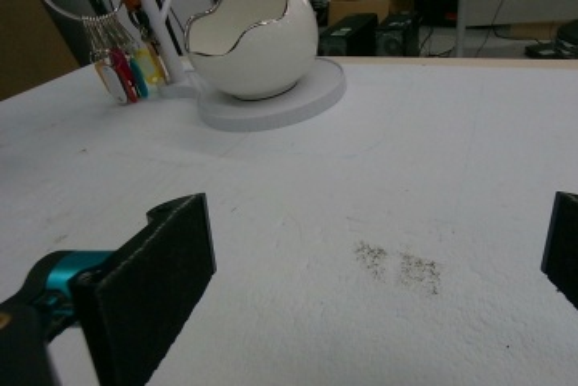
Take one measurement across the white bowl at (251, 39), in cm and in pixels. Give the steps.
True size ≈ 13.1 cm
Opposite edges: (187, 49), (315, 49)
Size in the image = 315 − 187 = 128 px
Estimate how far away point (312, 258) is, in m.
0.21
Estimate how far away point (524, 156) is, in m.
0.25
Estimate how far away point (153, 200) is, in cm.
27.2
